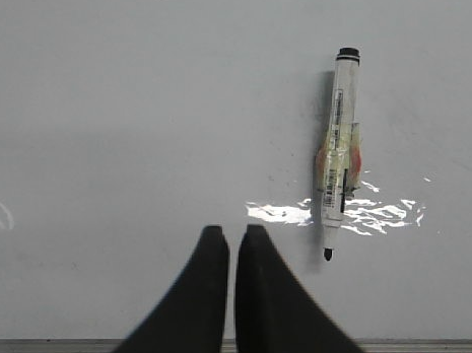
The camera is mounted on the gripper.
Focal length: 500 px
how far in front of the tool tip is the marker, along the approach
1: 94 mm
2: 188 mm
2
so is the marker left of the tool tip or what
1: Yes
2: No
2
